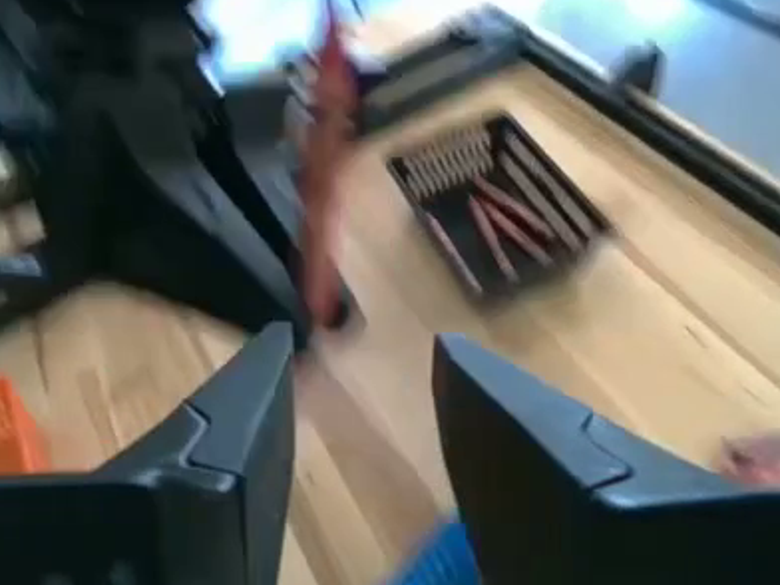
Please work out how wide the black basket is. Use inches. 4.3
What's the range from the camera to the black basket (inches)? 20.8
